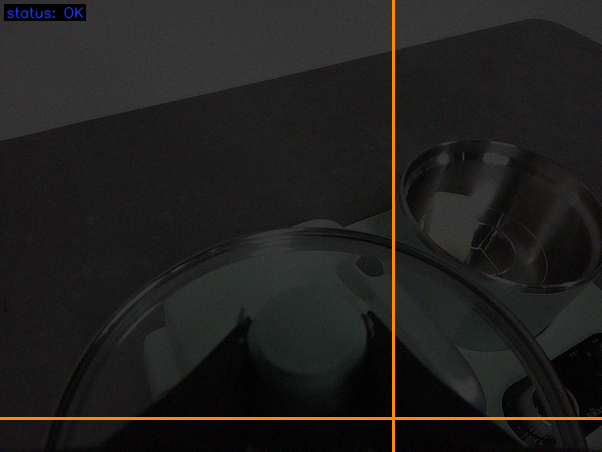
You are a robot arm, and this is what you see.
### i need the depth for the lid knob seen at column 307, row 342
0.102 m

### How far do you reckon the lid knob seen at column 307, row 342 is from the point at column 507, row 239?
0.349 m

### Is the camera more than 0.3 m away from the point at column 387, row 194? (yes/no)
Yes

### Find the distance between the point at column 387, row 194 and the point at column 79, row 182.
0.377 m

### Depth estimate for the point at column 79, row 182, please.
0.535 m

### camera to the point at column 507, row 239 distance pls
0.396 m

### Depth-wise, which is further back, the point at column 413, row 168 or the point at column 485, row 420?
The point at column 413, row 168

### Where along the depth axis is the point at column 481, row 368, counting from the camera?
0.336 m

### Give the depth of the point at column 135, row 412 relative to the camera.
0.152 m

